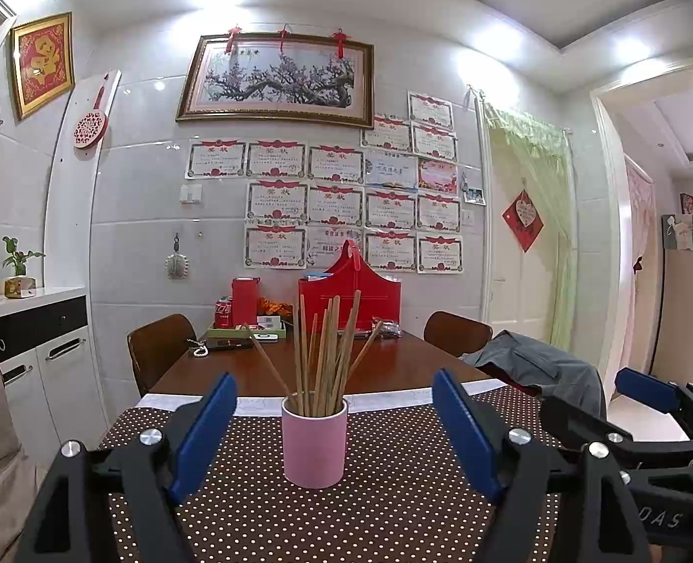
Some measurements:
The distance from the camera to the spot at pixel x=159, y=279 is 1268 mm.
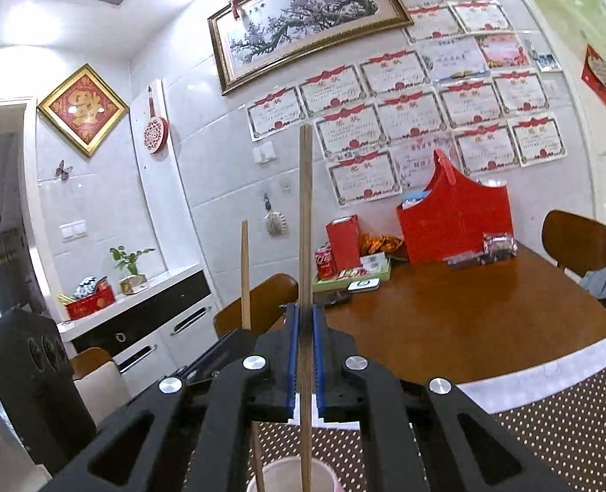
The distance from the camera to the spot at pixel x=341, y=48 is 1005 mm.
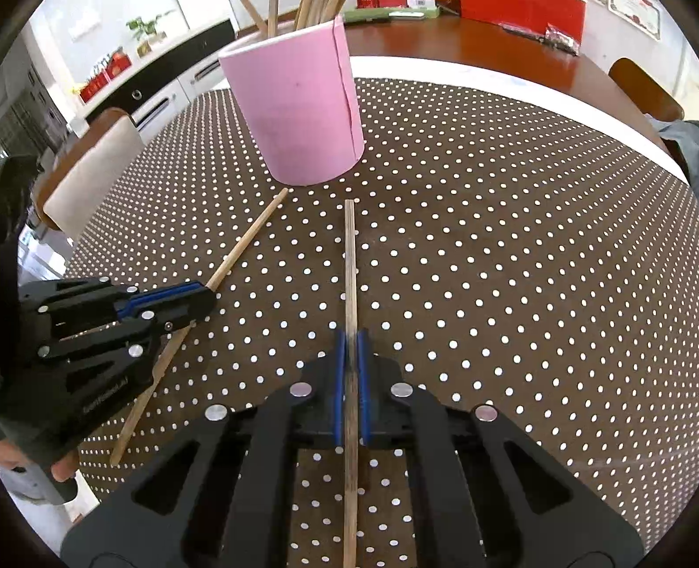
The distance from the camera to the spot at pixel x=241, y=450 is 63 mm.
